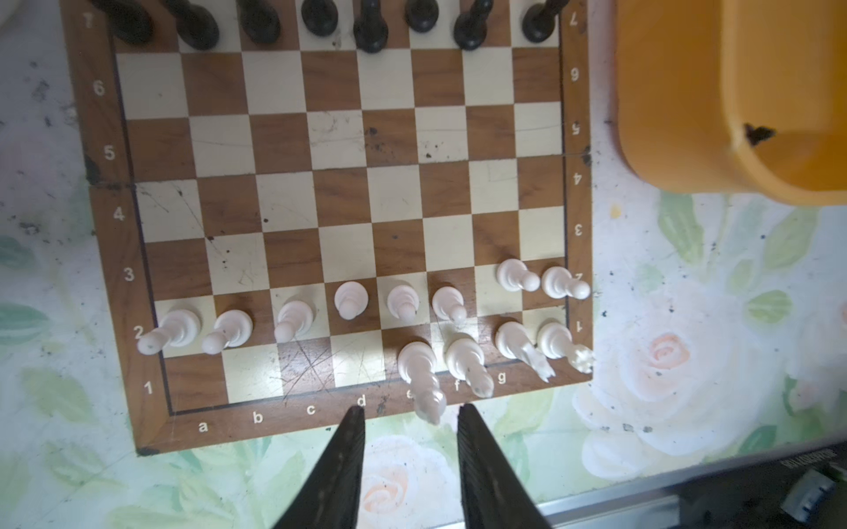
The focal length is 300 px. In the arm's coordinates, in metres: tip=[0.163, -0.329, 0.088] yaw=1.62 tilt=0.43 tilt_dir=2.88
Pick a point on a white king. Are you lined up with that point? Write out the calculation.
White king: at (419, 370)
Spot straight below the gripper: (394, 353)
Gap right in the picture ≈ 0.010 m
Gap up in the picture ≈ -0.001 m
Picture right, in the arm's axes = (cos(yaw), sin(yaw)) = (cos(1.62), sin(1.62)) = (-0.049, 0.999)
Picture up, in the arm's axes = (-sin(yaw), cos(yaw)) = (-0.999, -0.049)
Move = gap right * picture right + gap up * picture up = 0.010 * (-0.049, 0.999) + (-0.001) * (-0.999, -0.049) = (0.001, 0.010) m
New position = tip + move = (0.163, -0.329) + (0.001, 0.010) = (0.164, -0.319) m
Distance to move = sqrt(0.001^2 + 0.010^2) = 0.010 m
Lined up (within 0.02 m)? 0.010 < 0.02, so yes
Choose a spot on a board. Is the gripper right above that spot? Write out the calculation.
Board: at (349, 183)
Spot straight below the gripper: (394, 353)
Gap right in the picture ≈ -0.022 m
Gap up in the picture ≈ 0.080 m
Picture right, in the arm's axes = (cos(yaw), sin(yaw)) = (cos(1.62), sin(1.62)) = (-0.049, 0.999)
Picture up, in the arm's axes = (-sin(yaw), cos(yaw)) = (-0.999, -0.049)
Move = gap right * picture right + gap up * picture up = -0.022 * (-0.049, 0.999) + 0.080 * (-0.999, -0.049) = (-0.079, -0.026) m
New position = tip + move = (0.163, -0.329) + (-0.079, -0.026) = (0.084, -0.355) m
Distance to move = sqrt((-0.079)^2 + (-0.026)^2) = 0.083 m
Lined up (within 0.02 m)? 0.083 >= 0.02, so no
